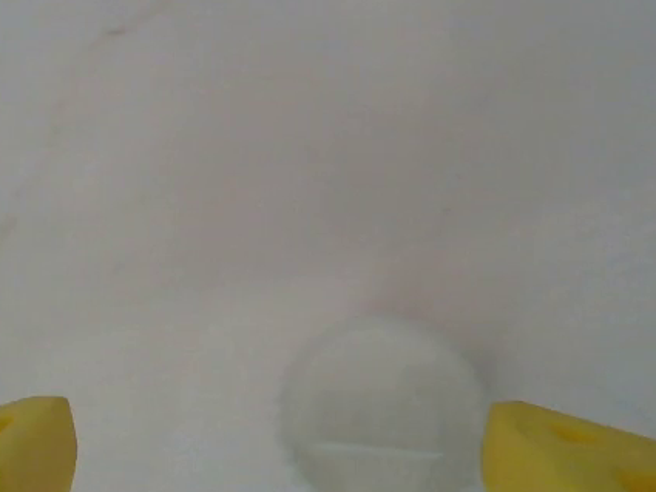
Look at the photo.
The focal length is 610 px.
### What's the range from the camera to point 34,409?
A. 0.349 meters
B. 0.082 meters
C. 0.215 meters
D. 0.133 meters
B

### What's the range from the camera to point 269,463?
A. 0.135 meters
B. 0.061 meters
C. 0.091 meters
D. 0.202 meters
D

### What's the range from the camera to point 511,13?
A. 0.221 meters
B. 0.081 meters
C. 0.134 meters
A

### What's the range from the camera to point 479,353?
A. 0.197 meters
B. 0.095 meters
A

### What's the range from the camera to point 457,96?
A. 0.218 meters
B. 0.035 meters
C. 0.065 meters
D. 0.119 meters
A

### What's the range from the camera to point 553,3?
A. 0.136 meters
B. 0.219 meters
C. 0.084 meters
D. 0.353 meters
B

